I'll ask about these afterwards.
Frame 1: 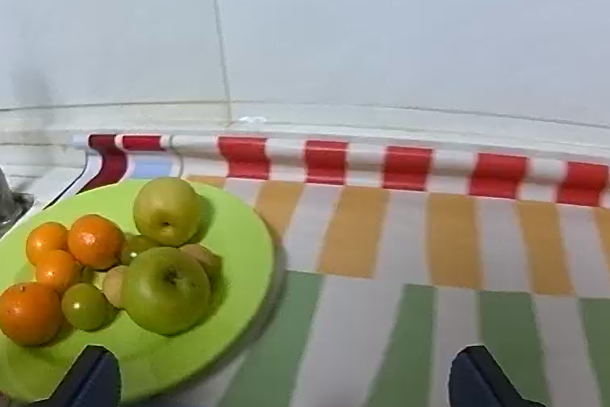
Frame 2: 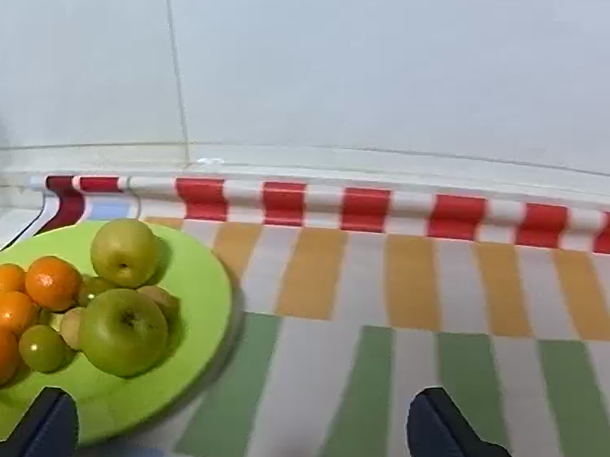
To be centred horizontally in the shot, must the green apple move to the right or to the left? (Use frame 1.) right
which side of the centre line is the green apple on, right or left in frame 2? left
